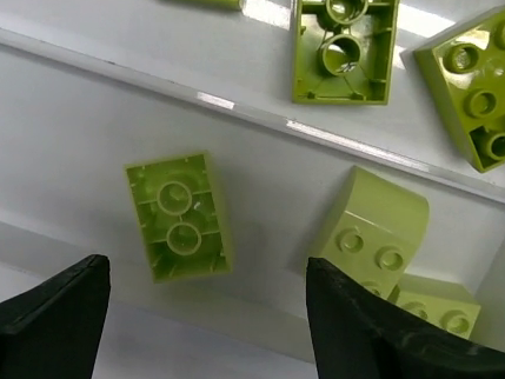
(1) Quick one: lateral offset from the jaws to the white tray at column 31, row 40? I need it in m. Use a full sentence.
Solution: Measured left/right from the fingertips, the white tray sits 0.070m left.
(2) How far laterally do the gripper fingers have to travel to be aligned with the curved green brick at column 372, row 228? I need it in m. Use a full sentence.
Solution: The side-to-side move that centers the gripper on the curved green brick at column 372, row 228 is 0.060m right.
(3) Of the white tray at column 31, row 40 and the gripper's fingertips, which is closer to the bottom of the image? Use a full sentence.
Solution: The gripper's fingertips are nearer the bottom of the image than the white tray at column 31, row 40.
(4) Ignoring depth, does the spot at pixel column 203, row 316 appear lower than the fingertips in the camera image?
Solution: Yes.
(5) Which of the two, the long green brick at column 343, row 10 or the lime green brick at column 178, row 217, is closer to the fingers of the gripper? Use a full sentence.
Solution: Checking the long green brick at column 343, row 10 against the lime green brick at column 178, row 217, the one nearer my gripper is the lime green brick.
